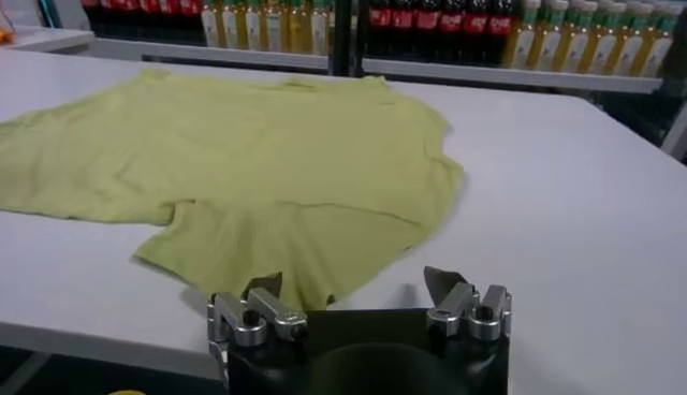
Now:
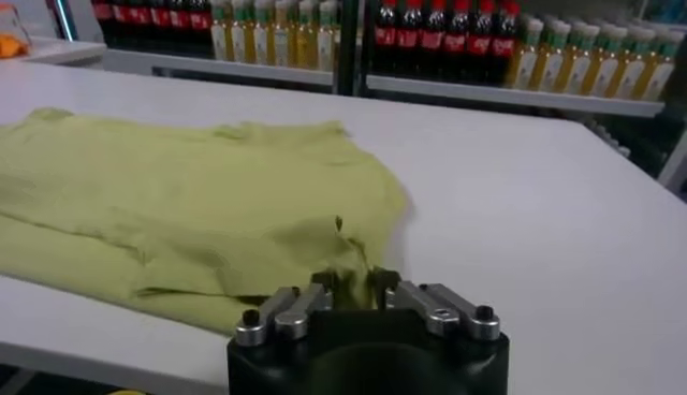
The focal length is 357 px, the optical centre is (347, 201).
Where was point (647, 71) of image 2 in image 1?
[645, 46]
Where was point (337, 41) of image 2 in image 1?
[331, 24]
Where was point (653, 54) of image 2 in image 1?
[651, 29]
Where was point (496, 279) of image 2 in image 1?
[510, 249]
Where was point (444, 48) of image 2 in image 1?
[441, 28]
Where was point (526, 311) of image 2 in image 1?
[543, 280]
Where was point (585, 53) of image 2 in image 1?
[583, 29]
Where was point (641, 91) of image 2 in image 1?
[639, 67]
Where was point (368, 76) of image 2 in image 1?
[364, 59]
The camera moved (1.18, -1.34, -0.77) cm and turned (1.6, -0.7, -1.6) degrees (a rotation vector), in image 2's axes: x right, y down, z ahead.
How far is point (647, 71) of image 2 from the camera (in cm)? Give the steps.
Match in image 1: (645, 46)
Lens distortion: small
Without the rotation = (645, 46) rotated by (-1.6, 0.7, 1.6) degrees = (653, 65)
Parallax in x = 653 - 647 = 6 px, too small to triangulate
Depth by eye ≈ 101.9 cm
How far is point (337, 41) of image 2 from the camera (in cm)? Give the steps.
Match in image 1: (331, 24)
Lens distortion: small
Without the rotation = (331, 24) rotated by (-1.6, 0.7, 1.6) degrees = (340, 36)
Parallax in y = 36 - 41 = -5 px, too small to triangulate
Depth by eye ≈ 105.6 cm
